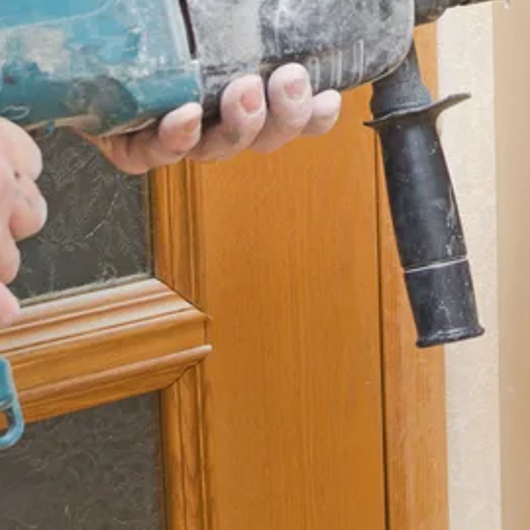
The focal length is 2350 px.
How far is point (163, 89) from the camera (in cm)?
107.6
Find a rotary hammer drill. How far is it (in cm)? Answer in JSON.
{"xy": [214, 36], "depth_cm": 108.5}
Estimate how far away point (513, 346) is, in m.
1.477
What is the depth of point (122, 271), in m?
1.356
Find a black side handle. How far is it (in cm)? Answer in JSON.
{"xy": [426, 209], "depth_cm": 116.6}
